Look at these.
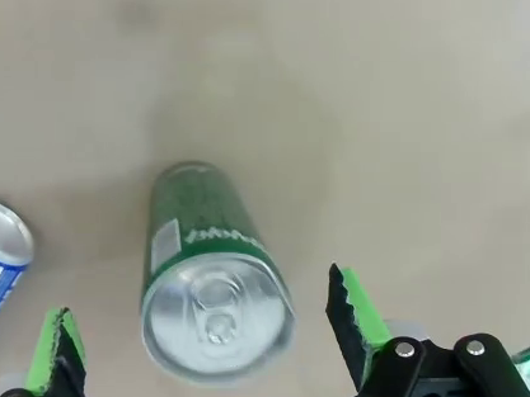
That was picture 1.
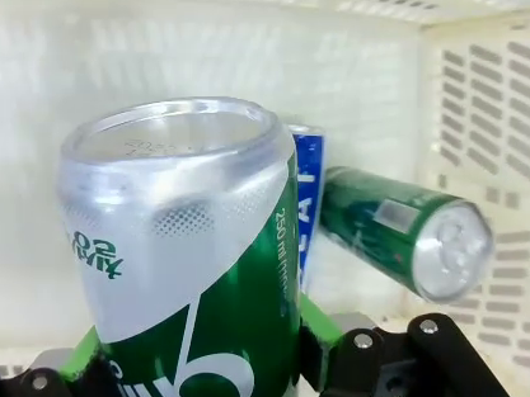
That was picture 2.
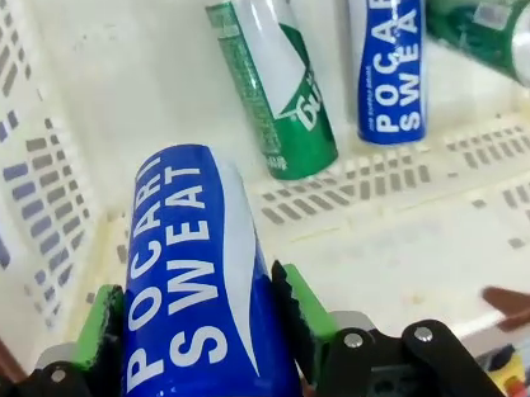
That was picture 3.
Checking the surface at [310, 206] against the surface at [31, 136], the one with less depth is the surface at [31, 136].
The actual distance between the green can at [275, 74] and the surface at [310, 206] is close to 94 millimetres.
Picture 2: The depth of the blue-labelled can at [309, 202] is 269 millimetres.
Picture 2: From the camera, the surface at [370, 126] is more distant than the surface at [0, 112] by 80 millimetres.
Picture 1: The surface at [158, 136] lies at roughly 253 millimetres from the camera.
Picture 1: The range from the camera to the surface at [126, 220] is 264 millimetres.
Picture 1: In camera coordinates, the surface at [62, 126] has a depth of 240 millimetres.
